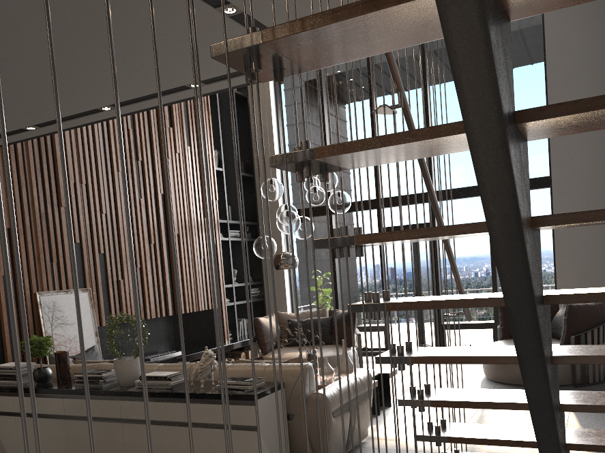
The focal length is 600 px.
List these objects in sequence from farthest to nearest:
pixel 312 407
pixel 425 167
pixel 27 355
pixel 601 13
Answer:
1. pixel 601 13
2. pixel 312 407
3. pixel 425 167
4. pixel 27 355

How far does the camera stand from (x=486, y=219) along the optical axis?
1.39 meters

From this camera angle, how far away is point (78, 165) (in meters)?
6.77

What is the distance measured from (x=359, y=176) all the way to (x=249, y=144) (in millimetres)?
8571

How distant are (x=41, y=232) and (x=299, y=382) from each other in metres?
3.60

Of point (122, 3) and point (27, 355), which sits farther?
point (122, 3)

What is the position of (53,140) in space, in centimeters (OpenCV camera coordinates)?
(-264, -90, 649)

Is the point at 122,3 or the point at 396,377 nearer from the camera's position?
the point at 122,3

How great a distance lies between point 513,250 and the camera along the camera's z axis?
1441mm

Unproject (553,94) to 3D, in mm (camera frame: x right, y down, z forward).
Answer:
(3411, -1769, 8509)

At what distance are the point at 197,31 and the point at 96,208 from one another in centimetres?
432

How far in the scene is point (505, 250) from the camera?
145 centimetres

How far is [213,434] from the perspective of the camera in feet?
12.5

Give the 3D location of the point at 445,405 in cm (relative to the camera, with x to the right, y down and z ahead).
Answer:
(58, 73, 236)

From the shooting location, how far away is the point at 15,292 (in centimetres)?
580

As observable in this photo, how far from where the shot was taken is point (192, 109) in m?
8.84

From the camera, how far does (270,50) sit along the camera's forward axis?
4.72 ft

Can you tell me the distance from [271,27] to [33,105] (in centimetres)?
309

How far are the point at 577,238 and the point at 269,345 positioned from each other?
14.6ft

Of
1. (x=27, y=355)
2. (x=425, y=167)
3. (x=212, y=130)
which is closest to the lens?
(x=27, y=355)

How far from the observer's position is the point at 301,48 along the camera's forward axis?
56.8 inches

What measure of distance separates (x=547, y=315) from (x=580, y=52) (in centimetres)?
759

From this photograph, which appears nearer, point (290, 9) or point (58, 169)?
point (290, 9)
